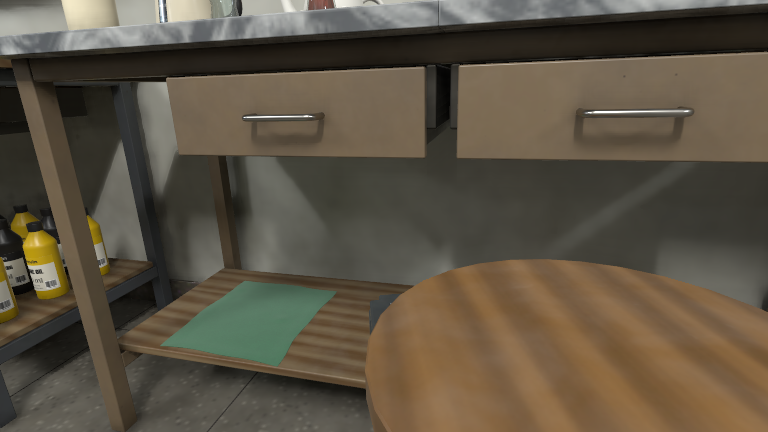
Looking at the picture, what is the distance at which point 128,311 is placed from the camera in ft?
5.072

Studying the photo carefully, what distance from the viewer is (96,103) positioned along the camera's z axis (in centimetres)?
142.8

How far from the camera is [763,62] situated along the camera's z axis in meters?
0.467

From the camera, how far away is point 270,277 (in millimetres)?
1296

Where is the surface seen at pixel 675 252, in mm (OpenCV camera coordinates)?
(760, 95, 1095)

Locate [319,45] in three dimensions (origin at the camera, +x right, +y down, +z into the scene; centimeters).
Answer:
(-9.3, -24.7, 60.8)

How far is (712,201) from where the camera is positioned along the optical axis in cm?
103.9

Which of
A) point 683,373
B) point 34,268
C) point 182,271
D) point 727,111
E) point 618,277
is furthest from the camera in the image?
point 182,271

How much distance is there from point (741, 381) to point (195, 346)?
0.971 metres

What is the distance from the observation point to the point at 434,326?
1.058 feet

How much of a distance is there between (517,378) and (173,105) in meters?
0.654

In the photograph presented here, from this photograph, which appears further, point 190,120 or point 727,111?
point 190,120

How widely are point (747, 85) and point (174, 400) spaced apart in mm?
1298

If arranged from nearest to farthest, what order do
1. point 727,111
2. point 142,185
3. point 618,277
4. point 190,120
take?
point 618,277, point 727,111, point 190,120, point 142,185

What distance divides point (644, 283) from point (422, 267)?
0.927 meters

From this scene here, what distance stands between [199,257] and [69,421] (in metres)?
0.605

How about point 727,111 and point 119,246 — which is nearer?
point 727,111

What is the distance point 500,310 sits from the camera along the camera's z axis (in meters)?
0.342

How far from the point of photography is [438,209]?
4.024ft

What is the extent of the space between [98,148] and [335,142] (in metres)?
1.275

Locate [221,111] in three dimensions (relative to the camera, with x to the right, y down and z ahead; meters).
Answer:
(-0.254, -0.164, 0.658)

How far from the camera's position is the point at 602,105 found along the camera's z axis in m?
0.520
